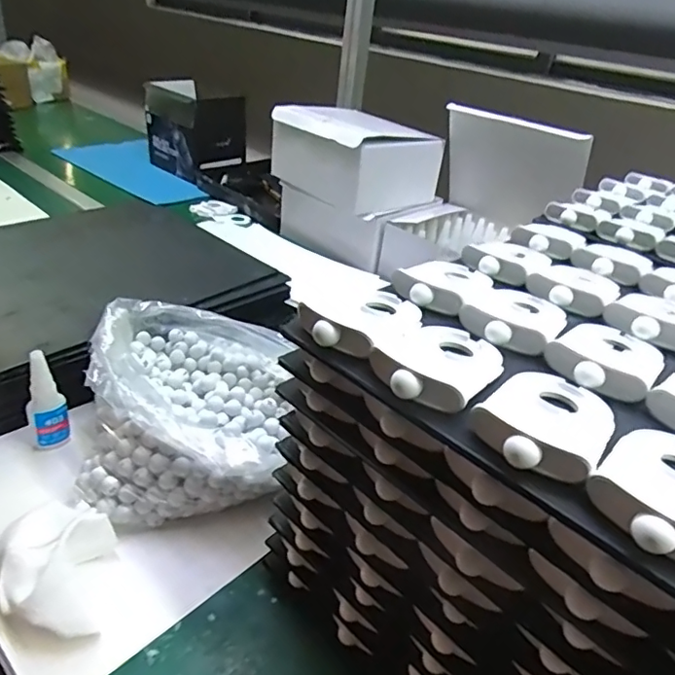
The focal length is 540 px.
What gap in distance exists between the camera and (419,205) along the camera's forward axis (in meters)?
0.957

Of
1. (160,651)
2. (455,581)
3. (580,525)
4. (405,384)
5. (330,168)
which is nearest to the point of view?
(580,525)

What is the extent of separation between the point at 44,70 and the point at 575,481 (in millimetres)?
1541

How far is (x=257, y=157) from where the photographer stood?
135.0 centimetres

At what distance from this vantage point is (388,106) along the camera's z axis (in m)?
1.138

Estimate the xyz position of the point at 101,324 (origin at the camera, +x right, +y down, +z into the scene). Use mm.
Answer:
(-229, -13, 529)

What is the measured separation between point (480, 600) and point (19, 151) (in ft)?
5.031

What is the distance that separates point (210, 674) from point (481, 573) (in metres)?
0.226

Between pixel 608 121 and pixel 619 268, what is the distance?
126.9 centimetres

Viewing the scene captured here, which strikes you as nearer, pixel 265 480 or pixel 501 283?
pixel 501 283

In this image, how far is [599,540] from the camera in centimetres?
22.8

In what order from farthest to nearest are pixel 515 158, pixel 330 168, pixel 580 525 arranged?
pixel 330 168 > pixel 515 158 > pixel 580 525

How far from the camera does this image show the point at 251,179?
4.498 feet

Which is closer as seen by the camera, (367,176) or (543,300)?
(543,300)

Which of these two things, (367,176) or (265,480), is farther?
(367,176)

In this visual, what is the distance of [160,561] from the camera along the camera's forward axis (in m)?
0.468

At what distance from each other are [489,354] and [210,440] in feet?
0.835

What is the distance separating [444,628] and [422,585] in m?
0.028

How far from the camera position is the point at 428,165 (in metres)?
0.912

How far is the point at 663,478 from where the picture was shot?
24.7 cm

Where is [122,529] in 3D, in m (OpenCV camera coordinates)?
(-0.182, 0.163, 0.461)

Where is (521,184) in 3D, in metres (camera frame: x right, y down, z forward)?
(0.283, -0.236, 0.837)

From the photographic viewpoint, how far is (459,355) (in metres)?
0.314
